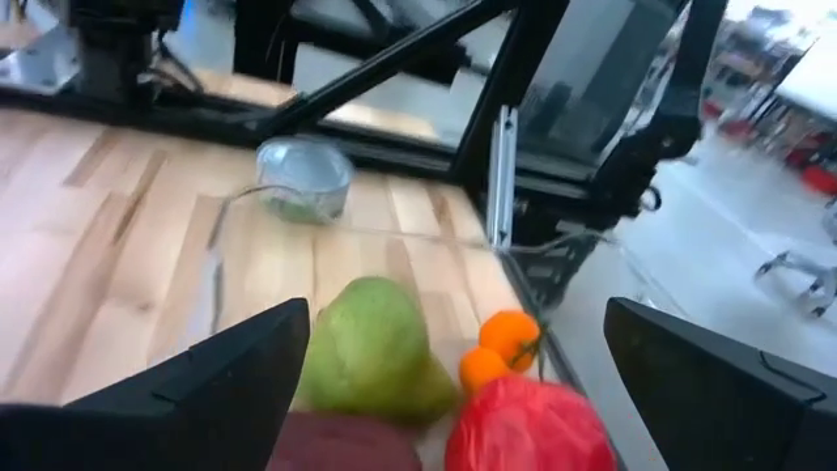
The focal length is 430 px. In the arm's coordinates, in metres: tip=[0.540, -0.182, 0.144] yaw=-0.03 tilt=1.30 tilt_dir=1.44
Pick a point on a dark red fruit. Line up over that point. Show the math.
Dark red fruit: pixel (340, 444)
Where the gripper would land: below the image
Error right in the image ≈ -0.011 m
Error up in the image ≈ 0.015 m
Image right, in the arm's axes = (cos(yaw), sin(yaw)) = (cos(-0.03), sin(-0.03)) = (1.000, -0.030)
Image up, in the arm's axes = (-sin(yaw), cos(yaw)) = (0.030, 1.000)
Move = error right · image right + error up · image up = -0.011 · (1.000, -0.030) + 0.015 · (0.030, 1.000) = (-0.011, 0.015) m
Goal = tip + move = (0.540, -0.182) + (-0.011, 0.015) = (0.529, -0.167) m
Distance to move = √((-0.011)² + 0.015²) = 0.019 m
Lined up already (within 0.02 m)? 0.019 < 0.02, so yes
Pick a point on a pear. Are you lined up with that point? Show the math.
Pear: pixel (374, 347)
Where the gripper would land: below the image
Error right in the image ≈ -0.004 m
Error up in the image ≈ 0.062 m
Image right, in the arm's axes = (cos(yaw), sin(yaw)) = (cos(-0.03), sin(-0.03)) = (1.000, -0.030)
Image up, in the arm's axes = (-sin(yaw), cos(yaw)) = (0.030, 1.000)
Move = error right · image right + error up · image up = -0.004 · (1.000, -0.030) + 0.062 · (0.030, 1.000) = (-0.002, 0.062) m
Goal = tip + move = (0.540, -0.182) + (-0.002, 0.062) = (0.538, -0.120) m
Distance to move = √((-0.002)² + 0.062²) = 0.062 m
Lined up (within 0.02 m)? 0.062 ≥ 0.02, so no
